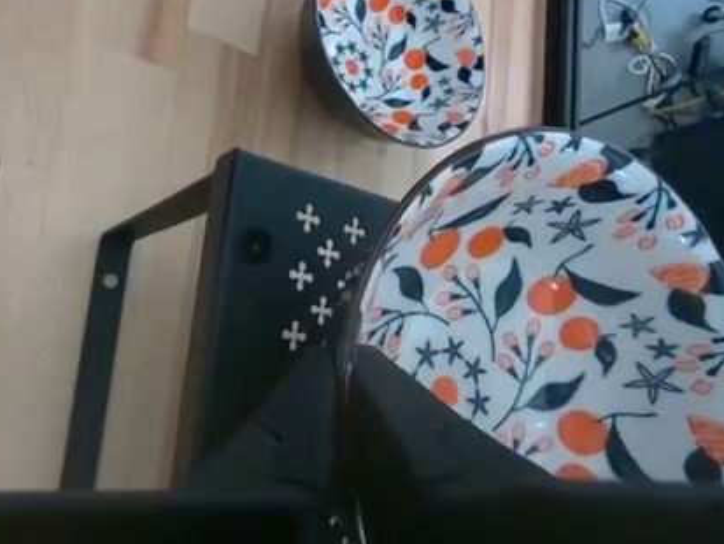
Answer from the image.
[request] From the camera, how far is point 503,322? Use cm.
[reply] Looks like 16.0 cm.
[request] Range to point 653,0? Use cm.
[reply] Around 251.8 cm.
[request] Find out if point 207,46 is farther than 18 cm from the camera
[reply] yes
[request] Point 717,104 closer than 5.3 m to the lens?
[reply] yes
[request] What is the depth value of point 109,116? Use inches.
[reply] About 9.8 in from the camera.
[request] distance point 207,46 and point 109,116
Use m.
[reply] It's about 0.068 m.
